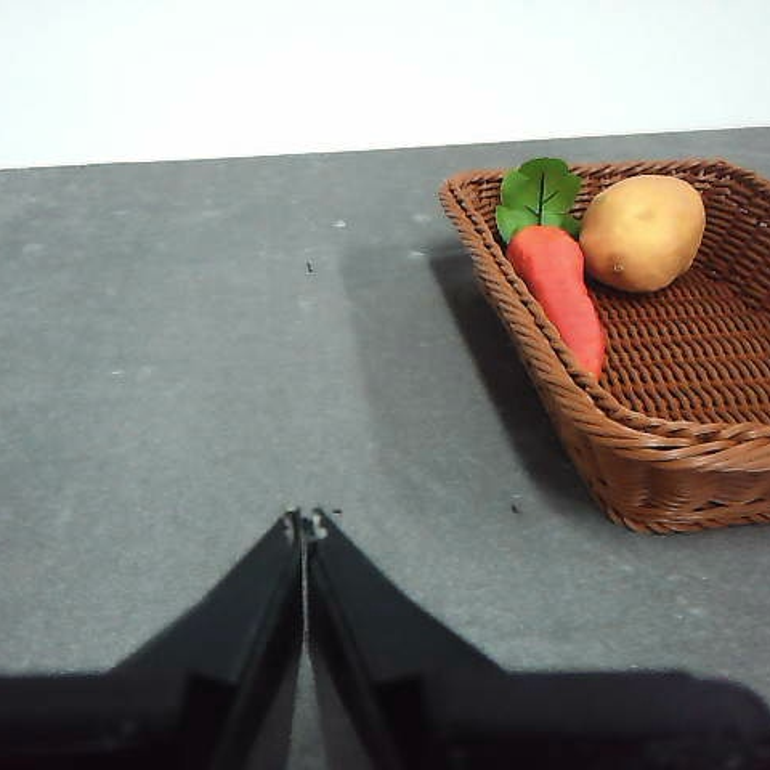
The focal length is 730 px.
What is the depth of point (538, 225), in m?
0.43
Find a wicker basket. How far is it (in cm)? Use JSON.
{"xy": [685, 440], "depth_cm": 23.0}
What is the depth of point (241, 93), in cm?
69.2
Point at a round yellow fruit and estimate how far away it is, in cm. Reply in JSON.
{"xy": [642, 225], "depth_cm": 39.3}
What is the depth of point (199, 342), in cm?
42.2
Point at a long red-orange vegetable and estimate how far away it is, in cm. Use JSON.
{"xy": [546, 257], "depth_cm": 39.5}
